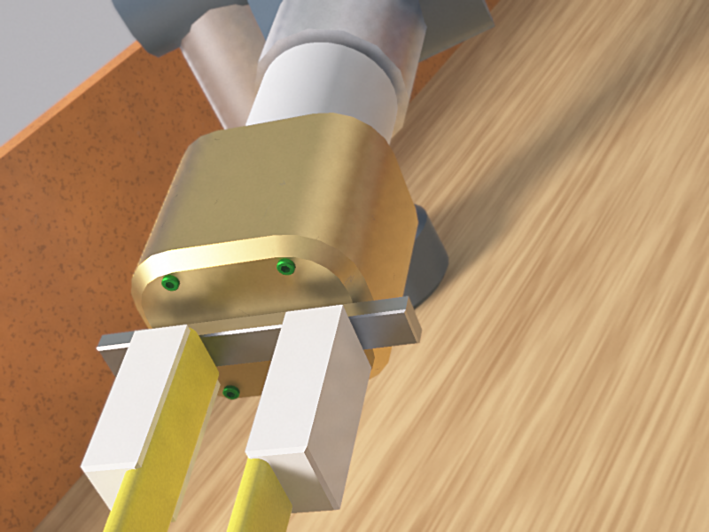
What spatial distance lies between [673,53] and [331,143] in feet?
1.662

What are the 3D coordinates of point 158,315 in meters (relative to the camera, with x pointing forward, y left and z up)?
(0.386, 0.054, -0.014)

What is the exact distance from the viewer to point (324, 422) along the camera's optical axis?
0.339m

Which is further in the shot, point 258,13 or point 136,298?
point 258,13

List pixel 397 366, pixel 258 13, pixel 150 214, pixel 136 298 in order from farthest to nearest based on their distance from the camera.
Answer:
pixel 150 214 > pixel 397 366 > pixel 258 13 > pixel 136 298

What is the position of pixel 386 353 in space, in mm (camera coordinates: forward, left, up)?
(385, -9, -24)

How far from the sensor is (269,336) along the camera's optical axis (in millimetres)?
375

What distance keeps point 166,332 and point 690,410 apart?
226mm

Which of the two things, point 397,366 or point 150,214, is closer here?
point 397,366

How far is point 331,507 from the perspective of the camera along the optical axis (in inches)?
13.36

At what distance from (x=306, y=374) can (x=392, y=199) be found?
2.93 inches

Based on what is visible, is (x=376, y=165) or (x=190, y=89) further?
(x=190, y=89)

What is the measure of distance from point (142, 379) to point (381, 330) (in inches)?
2.52

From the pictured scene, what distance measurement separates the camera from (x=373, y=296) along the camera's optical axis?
0.373 meters

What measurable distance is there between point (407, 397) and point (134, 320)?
0.656 ft

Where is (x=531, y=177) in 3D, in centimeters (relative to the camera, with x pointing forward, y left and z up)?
(78.1, -9.9, 4.9)

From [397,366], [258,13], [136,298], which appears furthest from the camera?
[397,366]

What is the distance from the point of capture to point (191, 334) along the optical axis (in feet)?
1.237

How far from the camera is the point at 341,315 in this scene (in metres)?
0.359

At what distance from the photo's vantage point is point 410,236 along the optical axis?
412 millimetres

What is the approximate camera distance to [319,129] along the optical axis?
395mm

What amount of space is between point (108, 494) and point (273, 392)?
0.050m

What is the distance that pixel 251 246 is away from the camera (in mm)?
366
